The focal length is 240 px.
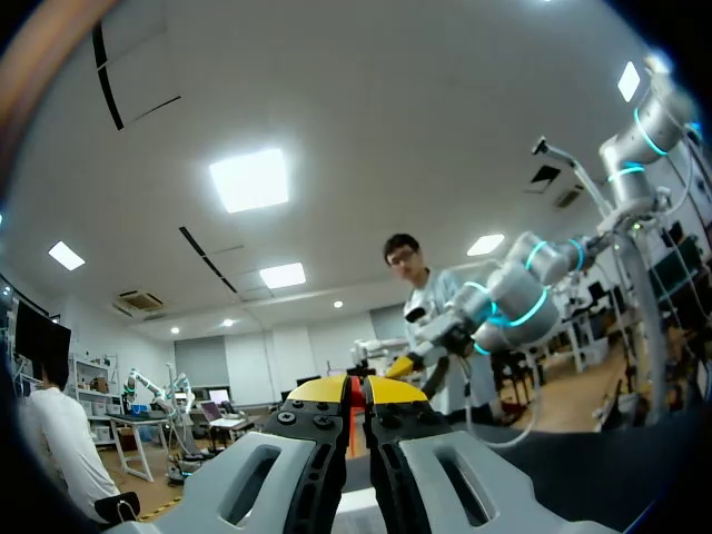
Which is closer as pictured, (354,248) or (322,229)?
(322,229)

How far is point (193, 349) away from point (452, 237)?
247.28 inches

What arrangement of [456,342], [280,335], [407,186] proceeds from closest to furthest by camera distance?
[456,342]
[407,186]
[280,335]

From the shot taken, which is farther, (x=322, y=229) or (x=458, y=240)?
(x=458, y=240)

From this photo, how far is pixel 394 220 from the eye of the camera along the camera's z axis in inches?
111.59

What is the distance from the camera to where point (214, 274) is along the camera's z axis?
2723 mm

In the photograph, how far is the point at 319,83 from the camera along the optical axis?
3.791 ft

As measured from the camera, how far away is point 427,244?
3.600 metres

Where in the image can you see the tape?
(356,396)

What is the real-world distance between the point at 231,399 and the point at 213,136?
5296 mm

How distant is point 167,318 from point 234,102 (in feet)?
13.527

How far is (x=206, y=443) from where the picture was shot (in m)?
2.944

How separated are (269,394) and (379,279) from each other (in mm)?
3495

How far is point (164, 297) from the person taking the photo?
278.7cm

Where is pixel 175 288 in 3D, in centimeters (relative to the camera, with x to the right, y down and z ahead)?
(-275.6, 19.9, 269.1)

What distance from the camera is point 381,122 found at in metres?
1.563

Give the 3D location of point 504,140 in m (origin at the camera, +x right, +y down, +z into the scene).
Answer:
(1.515, -1.426, 1.856)

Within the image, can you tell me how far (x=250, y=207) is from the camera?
1.917 metres
